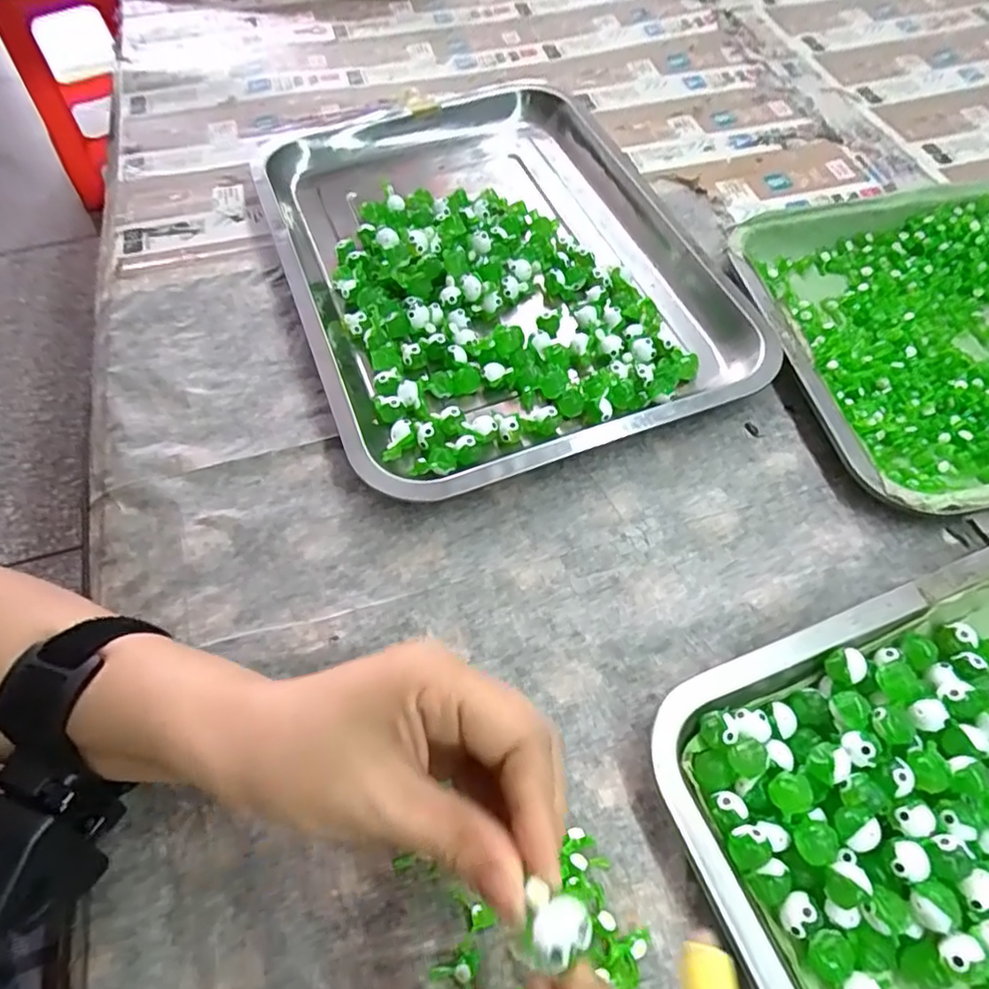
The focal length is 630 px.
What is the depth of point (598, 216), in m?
0.420
